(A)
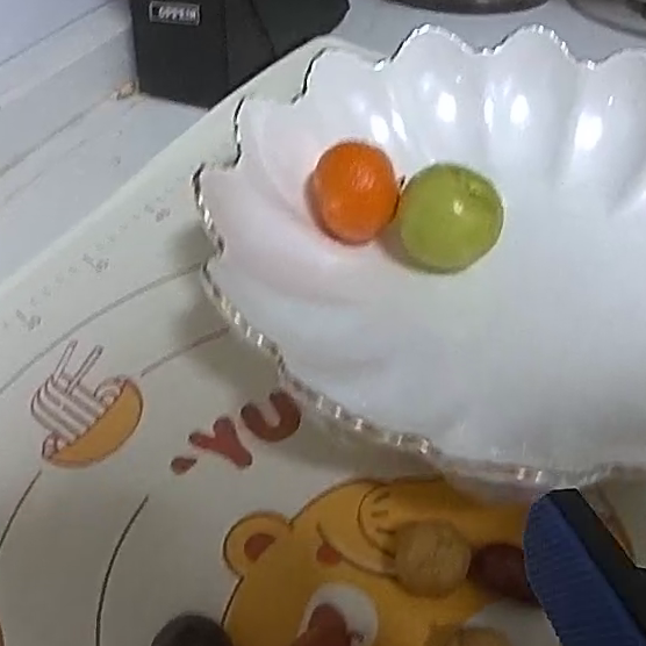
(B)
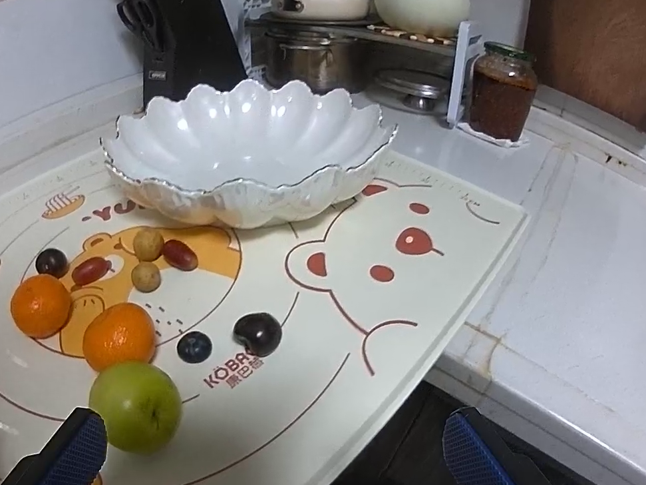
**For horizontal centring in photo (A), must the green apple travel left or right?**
Left.

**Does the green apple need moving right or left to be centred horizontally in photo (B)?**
Right.

